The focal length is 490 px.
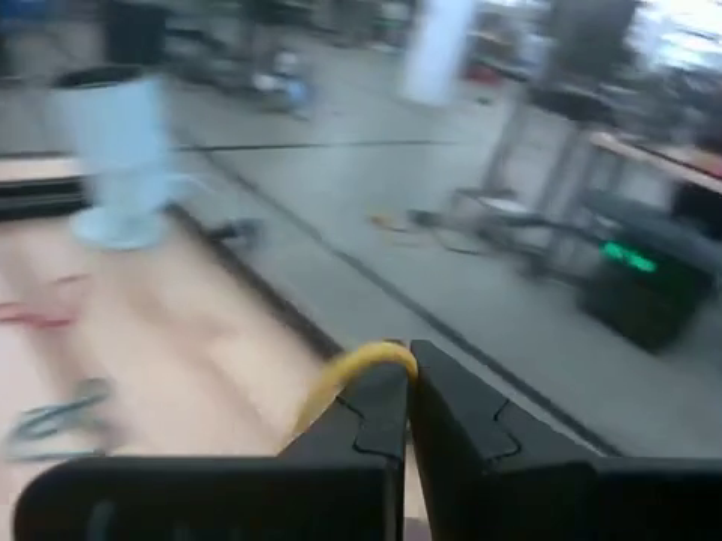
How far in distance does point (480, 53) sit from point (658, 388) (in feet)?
12.425

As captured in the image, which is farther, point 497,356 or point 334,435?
point 497,356

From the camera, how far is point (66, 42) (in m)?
3.648

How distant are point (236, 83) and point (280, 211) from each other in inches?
84.74

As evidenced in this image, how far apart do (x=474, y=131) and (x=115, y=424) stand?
5068 mm

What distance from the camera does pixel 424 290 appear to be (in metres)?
2.495

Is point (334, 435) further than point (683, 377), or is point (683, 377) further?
point (683, 377)

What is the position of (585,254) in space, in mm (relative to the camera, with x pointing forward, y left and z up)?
(3081, -1417, 99)

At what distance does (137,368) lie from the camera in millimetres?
438

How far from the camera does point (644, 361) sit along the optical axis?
2414 millimetres

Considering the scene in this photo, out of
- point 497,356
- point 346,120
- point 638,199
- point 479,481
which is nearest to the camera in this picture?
point 479,481

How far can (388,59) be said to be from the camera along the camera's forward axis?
530.3cm

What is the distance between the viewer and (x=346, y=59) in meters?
5.257

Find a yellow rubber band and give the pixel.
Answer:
(346,373)

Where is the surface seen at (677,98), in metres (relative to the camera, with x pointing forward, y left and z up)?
(2.739, -1.782, 0.970)

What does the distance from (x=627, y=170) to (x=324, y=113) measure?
2.742m

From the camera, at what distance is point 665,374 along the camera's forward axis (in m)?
2.350

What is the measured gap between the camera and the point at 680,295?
8.125 ft
